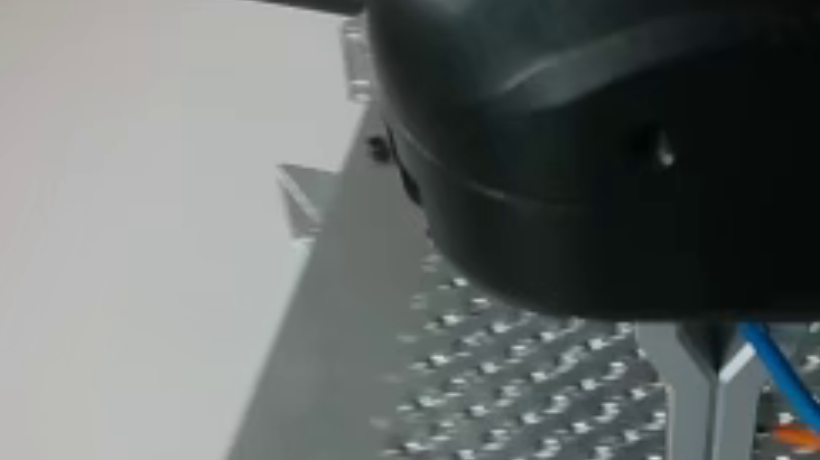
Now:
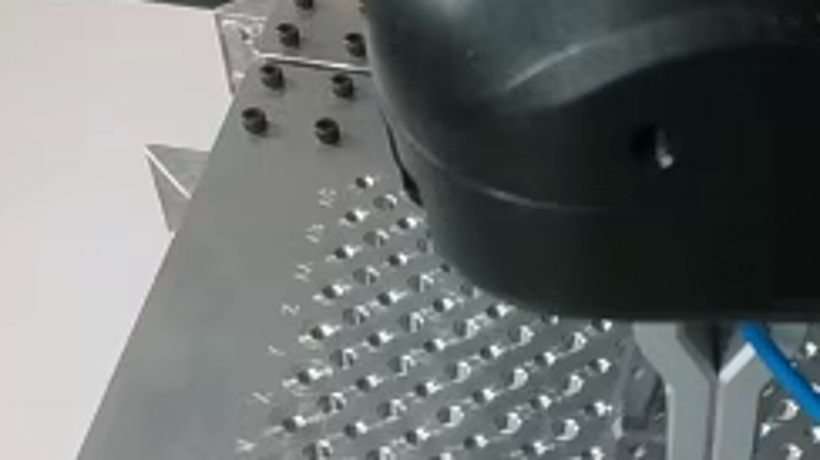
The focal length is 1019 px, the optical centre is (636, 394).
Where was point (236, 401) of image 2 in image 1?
[358, 424]
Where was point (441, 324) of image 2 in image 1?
[541, 356]
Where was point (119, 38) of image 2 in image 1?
[245, 46]
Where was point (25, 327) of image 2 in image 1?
[168, 339]
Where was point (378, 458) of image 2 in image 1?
out of view
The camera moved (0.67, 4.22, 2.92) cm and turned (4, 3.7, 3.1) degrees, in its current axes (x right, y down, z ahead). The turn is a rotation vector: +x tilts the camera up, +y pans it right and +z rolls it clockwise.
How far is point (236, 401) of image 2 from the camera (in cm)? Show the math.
Same point in image 1: (358, 424)
Lens distortion: small
Without the rotation = (358, 424) rotated by (-4, -3.7, -3.1) degrees = (288, 514)
Disparity in y = 514 - 401 = 113 px
Pixels from centre = 514 - 394 = 120 px
Depth = (focal length · move down - pixels from centre · move ahead) / disparity = (1019 · 4.22 - 120 · 2.92) / 113 = (4300.18 - 350.4) / 113 = 3949.78 / 113 = 35.0 cm
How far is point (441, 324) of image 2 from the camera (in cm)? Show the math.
Same point in image 1: (541, 356)
Lens distortion: small
Without the rotation = (541, 356) rotated by (-4, -3.7, -3.1) degrees = (474, 434)
Disparity in y = 434 - 324 = 110 px
Pixels from centre = 434 - 394 = 40 px
Depth = (focal length · move down - pixels from centre · move ahead) / disparity = (1019 · 4.22 - 40 · 2.92) / 110 = (4300.18 - 116.8) / 110 = 4183.38 / 110 = 38.0 cm
